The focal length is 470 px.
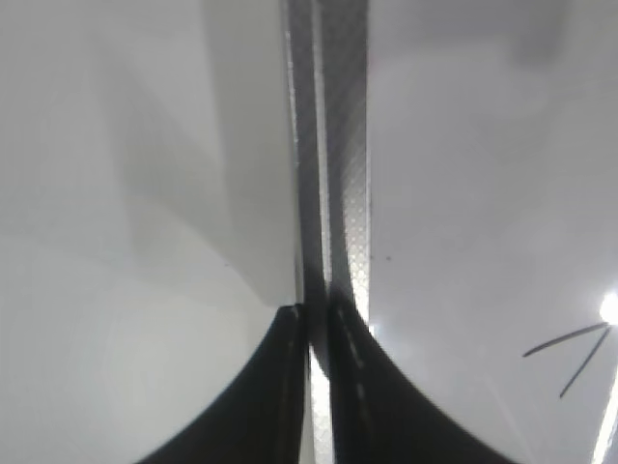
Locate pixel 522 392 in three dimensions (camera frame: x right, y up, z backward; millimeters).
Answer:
(61, -50, -136)

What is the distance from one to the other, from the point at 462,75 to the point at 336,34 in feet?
0.086

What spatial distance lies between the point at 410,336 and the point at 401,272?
0.070 ft

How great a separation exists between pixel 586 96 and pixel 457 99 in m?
0.027

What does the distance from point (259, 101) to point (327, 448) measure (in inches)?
3.92

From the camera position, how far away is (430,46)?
0.300 ft

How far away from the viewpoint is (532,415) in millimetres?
141

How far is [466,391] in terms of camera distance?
13.5 cm

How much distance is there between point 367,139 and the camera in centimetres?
9.8

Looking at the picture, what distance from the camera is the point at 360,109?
0.314 feet

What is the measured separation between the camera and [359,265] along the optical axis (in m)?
0.111

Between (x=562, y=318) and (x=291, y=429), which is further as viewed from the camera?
(x=562, y=318)

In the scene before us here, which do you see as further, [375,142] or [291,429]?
[375,142]

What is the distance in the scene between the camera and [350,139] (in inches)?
3.85

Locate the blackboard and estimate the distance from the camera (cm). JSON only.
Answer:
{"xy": [344, 145], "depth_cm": 9.8}

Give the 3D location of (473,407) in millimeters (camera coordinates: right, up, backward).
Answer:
(48, -55, -139)

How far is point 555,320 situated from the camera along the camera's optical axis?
124mm

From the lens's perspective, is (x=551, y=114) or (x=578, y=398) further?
(x=578, y=398)
